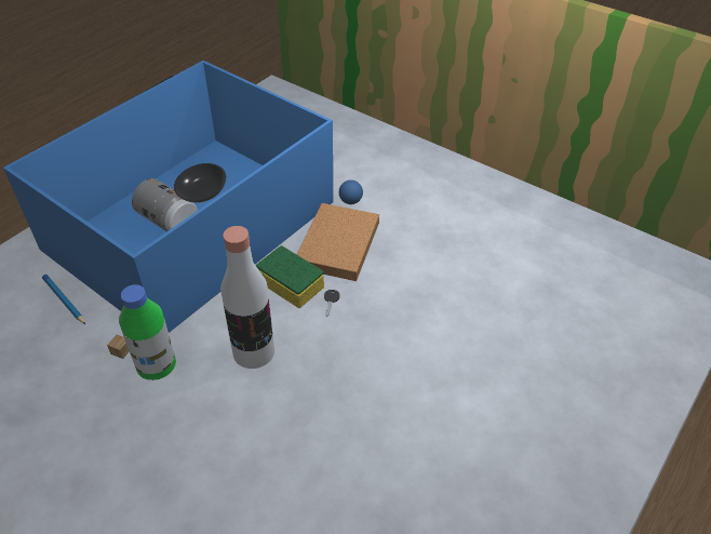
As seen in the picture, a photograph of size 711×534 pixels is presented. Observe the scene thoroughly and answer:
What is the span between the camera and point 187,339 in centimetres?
99.7

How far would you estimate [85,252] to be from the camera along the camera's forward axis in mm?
980

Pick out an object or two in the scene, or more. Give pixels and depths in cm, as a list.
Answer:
- bottle [146, 334]: 87.8 cm
- jar [161, 204]: 110.8 cm
- bowl [200, 183]: 114.8 cm
- sponge [291, 276]: 103.7 cm

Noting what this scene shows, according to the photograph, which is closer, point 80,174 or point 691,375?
point 691,375

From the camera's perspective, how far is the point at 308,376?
955 mm

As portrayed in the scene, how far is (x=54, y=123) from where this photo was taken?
2671 mm

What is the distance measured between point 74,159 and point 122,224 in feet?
0.444

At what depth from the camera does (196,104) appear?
1.250 m

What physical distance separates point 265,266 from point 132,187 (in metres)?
0.340

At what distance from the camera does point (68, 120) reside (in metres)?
2.688

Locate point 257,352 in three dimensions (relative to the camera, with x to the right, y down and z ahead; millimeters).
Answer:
(-135, 118, 940)

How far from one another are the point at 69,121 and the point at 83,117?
0.185ft

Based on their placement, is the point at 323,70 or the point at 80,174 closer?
the point at 80,174

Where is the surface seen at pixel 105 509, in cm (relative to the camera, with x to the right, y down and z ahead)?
(-30.1, 29.2, 81.5)

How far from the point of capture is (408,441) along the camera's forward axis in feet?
2.910

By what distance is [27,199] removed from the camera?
1012 mm

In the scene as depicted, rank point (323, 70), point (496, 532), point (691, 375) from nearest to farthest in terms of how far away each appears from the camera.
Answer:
1. point (496, 532)
2. point (691, 375)
3. point (323, 70)

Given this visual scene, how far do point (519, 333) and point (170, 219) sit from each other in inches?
22.59
